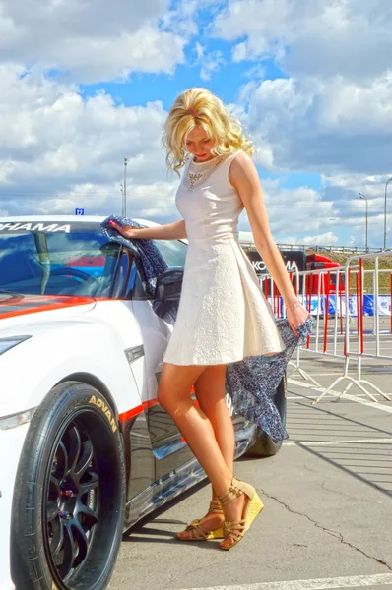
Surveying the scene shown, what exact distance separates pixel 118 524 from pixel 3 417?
91cm

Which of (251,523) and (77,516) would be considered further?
(251,523)

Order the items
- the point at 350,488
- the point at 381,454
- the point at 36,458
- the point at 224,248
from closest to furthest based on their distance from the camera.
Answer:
the point at 36,458, the point at 224,248, the point at 350,488, the point at 381,454

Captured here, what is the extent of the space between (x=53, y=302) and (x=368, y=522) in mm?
1929

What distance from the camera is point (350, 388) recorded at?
361 inches

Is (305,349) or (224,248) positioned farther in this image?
(305,349)

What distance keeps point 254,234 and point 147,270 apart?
2.01 ft

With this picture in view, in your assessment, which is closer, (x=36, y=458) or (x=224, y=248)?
(x=36, y=458)

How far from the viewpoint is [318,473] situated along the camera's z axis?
4984mm

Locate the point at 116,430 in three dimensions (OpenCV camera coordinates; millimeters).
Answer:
(-305, 521, 3004)

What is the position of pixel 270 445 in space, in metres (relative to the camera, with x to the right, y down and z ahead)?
(0.51, 1.05, 5.40)

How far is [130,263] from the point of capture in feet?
12.8

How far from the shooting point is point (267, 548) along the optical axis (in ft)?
11.6

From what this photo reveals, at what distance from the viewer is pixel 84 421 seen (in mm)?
2867

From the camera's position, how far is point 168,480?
365cm

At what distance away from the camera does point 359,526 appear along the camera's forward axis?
3844mm

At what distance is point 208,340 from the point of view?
345 cm

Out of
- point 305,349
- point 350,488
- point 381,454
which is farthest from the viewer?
point 305,349

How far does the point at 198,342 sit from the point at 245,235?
39341 millimetres

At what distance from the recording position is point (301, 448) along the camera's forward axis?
578 cm

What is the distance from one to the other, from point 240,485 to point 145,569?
600mm

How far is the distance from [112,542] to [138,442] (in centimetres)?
46

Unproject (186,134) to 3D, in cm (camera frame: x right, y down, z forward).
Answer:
(-4, -72, 348)
